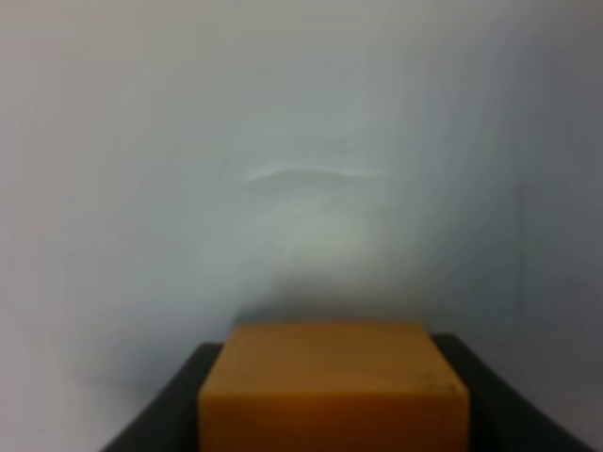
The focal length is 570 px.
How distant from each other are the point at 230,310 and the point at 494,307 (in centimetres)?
5.6

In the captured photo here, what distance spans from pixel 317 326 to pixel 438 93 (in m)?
0.055

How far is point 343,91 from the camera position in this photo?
0.115 metres

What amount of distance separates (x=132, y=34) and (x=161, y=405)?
0.253 ft

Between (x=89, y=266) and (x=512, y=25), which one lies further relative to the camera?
(x=89, y=266)

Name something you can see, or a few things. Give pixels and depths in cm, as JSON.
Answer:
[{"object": "loose orange cube", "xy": [332, 386], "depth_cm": 9.7}]

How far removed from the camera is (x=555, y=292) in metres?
0.114

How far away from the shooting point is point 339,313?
4.88 inches

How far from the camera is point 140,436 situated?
0.093m

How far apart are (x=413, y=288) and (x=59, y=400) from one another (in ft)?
0.289

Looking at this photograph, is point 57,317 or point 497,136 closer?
point 497,136

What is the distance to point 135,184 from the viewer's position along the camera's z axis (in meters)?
0.126

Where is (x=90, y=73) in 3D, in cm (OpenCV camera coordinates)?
(-4.6, -3.4, 12.6)

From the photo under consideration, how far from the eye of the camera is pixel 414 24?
11.1 cm

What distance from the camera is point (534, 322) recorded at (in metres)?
0.117

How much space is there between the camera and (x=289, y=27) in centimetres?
11.6

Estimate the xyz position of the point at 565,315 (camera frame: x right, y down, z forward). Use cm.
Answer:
(5.3, 1.7, 11.5)
